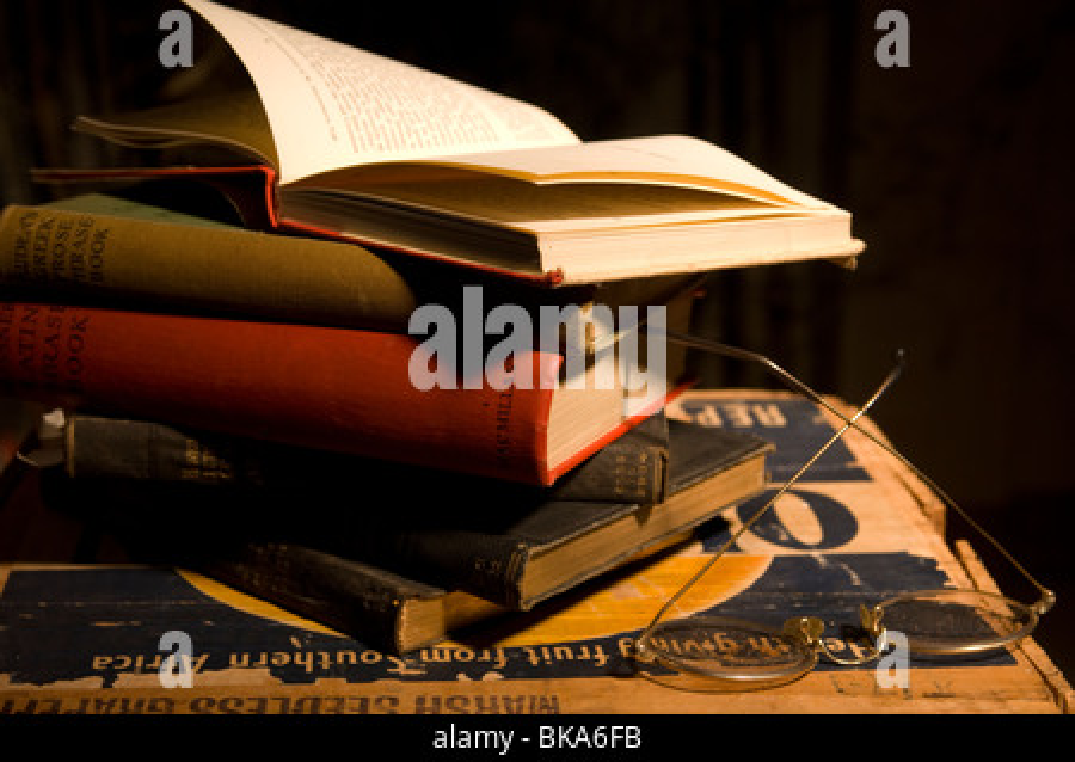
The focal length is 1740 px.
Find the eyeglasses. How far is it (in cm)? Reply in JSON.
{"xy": [801, 638], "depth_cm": 51.5}
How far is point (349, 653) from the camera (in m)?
0.516
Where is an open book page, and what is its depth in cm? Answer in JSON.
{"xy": [596, 170], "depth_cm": 49.8}
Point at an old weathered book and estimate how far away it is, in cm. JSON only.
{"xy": [340, 471], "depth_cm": 53.9}
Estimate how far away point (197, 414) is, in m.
0.546
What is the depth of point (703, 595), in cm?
55.4
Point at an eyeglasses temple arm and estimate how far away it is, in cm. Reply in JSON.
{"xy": [892, 450], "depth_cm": 53.5}
